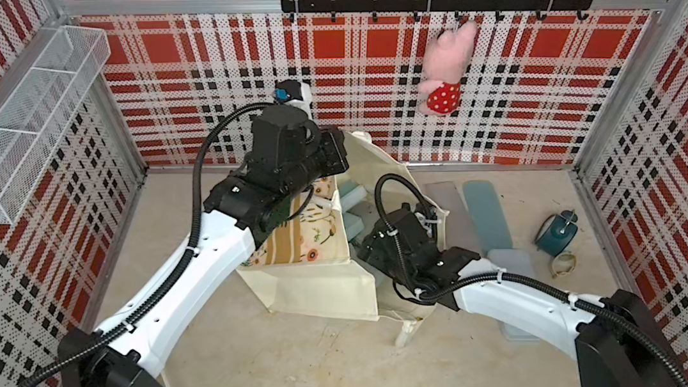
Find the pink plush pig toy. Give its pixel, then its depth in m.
(447, 55), 0.936 m
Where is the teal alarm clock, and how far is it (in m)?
(559, 232), 0.995 m
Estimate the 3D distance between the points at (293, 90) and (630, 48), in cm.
80.0
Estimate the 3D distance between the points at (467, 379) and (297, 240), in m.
0.425
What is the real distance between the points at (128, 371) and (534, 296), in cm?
43.7
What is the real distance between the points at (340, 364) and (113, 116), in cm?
77.4
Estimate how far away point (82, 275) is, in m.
1.021
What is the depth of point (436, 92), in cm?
99.7
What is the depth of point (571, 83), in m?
1.090
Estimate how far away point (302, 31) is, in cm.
98.5
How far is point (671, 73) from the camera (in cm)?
95.2
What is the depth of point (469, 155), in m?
1.272
